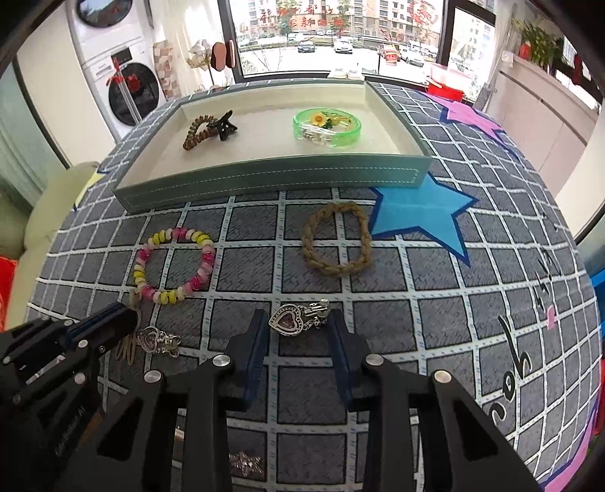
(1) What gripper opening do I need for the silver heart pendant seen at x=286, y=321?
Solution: Around 0.019 meters across.
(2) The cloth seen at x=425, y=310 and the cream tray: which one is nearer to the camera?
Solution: The cloth is nearer the lens.
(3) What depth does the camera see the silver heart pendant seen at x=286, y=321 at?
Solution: The camera is 0.128 meters from the silver heart pendant seen at x=286, y=321.
